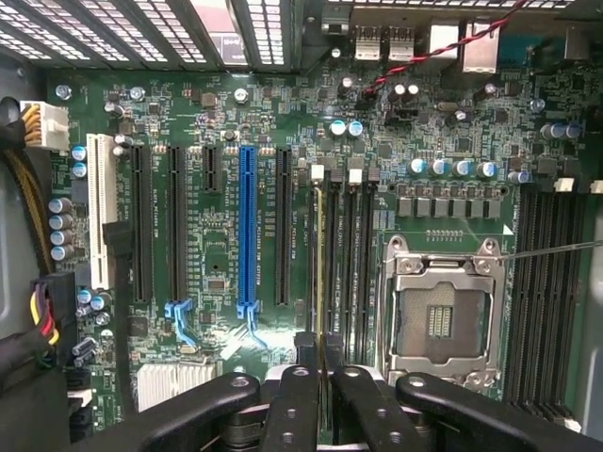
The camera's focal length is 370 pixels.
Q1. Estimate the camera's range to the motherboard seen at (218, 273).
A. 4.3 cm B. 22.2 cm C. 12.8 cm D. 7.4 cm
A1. B.

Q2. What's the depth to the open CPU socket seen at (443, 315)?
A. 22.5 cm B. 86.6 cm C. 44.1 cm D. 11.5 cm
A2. A.

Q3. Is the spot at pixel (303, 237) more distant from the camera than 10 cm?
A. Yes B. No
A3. A.

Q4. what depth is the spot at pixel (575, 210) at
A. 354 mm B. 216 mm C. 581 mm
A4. B.

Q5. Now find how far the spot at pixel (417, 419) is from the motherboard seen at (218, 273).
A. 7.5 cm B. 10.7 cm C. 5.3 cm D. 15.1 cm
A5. D.

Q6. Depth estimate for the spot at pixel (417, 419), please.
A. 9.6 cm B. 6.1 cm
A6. A.

